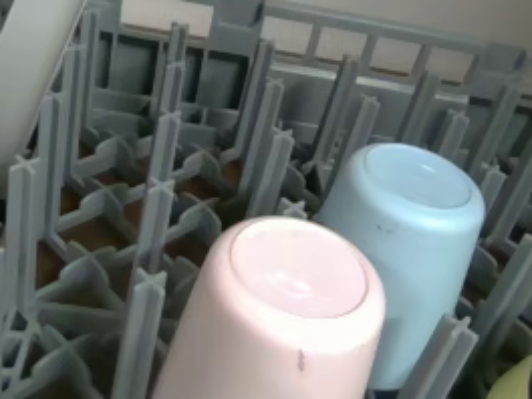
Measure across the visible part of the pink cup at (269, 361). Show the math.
Real size ≈ 6.1 cm
Endpoints: (176, 330), (363, 393)
Size in the image = √((363 - 176)² + (393 - 330)²) = 197 px
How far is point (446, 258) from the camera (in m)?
0.249
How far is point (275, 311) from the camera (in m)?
0.188
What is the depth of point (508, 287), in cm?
28.2
